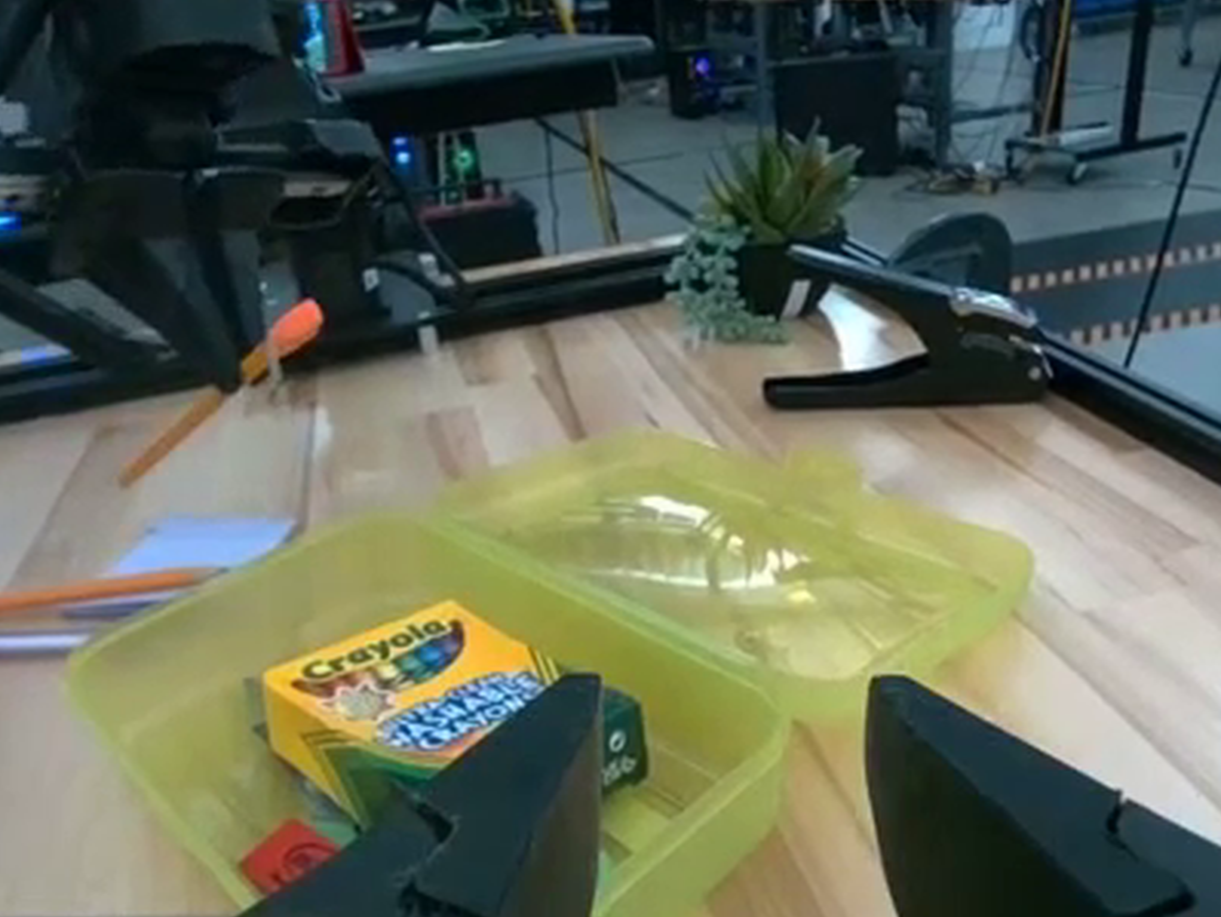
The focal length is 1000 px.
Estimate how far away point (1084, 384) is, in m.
0.49
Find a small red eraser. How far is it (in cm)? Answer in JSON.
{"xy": [274, 854], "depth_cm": 27.6}
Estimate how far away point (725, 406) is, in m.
0.55
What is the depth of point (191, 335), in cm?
36.2
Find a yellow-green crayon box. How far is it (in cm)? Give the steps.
Position in the image: (385, 703)
Edge pixels: (294, 765), (483, 624)
Size in the image = √((483 - 294)² + (765 - 624)²) = 236 px
Real size ≈ 7.3 cm
Distance from the camera = focal length × real size / size in the image = 1000 × 7.3 / 236 = 30.9 cm
